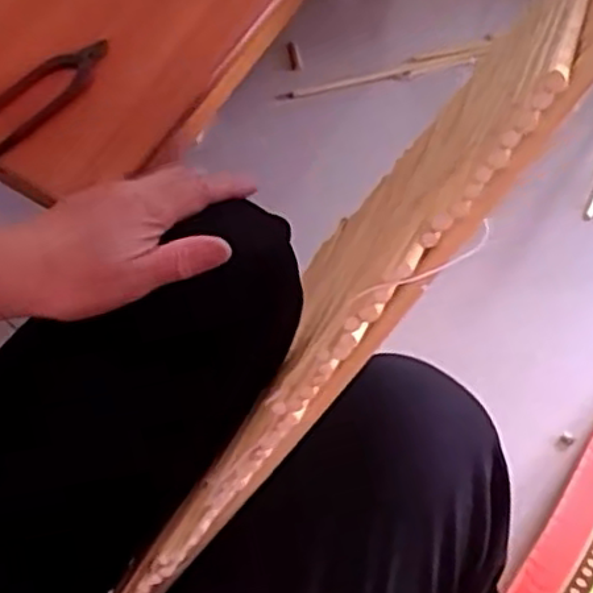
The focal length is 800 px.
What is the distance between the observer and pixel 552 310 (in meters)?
0.958

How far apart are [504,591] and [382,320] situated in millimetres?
568

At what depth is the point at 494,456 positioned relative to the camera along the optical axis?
400 mm

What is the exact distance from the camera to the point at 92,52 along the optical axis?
2.526 feet

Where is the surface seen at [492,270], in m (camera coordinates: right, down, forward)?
(0.241, -0.031, 0.990)

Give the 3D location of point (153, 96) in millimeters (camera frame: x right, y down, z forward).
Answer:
(-136, -189, 769)

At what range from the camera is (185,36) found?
0.789 meters

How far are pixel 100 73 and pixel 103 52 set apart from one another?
2.1cm

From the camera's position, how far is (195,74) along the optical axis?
0.775 meters

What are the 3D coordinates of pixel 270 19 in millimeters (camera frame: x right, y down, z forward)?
(-27, -285, 838)

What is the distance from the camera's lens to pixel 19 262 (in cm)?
41.1

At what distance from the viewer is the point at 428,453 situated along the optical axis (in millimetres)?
384

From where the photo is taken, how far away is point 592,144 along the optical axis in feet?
3.422

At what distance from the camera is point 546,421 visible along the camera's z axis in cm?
87.2
